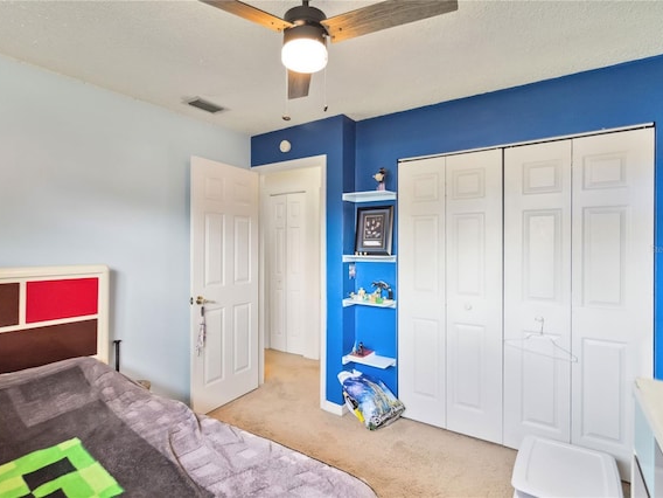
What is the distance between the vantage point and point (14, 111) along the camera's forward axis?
196 cm

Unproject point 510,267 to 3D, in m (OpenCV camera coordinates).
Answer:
(1.22, 0.12, 2.48)

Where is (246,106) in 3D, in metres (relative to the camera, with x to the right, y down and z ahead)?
(-0.66, -1.10, 2.73)

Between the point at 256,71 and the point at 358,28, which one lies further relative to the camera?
the point at 256,71

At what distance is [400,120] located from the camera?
2.92 metres

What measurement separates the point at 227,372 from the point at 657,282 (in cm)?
306

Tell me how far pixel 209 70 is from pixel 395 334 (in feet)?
7.70

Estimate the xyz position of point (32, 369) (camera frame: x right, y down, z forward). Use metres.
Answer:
(-1.59, 0.64, 1.84)

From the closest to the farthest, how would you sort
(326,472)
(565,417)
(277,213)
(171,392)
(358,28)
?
(326,472) < (358,28) < (565,417) < (171,392) < (277,213)

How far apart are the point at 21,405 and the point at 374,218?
2.48 meters

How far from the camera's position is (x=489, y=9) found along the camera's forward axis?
5.39 feet

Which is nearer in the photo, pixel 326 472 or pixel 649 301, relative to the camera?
pixel 326 472

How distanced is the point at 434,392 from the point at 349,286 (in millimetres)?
1048

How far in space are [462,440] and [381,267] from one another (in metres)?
1.39

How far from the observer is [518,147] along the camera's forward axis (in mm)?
2460

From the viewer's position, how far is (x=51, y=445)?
4.17 feet

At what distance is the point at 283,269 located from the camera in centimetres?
464

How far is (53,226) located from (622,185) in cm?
341

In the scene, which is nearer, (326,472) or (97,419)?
(326,472)

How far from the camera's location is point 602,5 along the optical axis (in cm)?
163

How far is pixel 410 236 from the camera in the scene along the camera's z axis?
112 inches

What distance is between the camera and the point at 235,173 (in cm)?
312

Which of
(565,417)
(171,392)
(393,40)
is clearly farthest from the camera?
(171,392)
